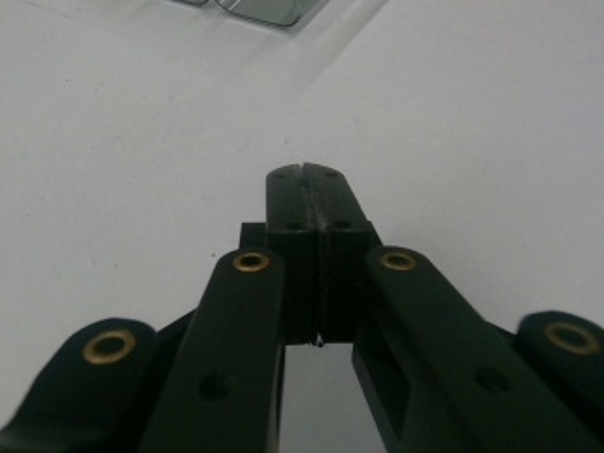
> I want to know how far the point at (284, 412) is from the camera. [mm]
108 mm
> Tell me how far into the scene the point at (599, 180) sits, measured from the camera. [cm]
12.2 cm
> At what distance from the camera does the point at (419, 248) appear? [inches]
4.8 in
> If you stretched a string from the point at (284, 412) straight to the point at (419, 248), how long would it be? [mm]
60 mm
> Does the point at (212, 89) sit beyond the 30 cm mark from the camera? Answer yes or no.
no
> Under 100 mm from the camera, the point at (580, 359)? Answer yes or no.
yes
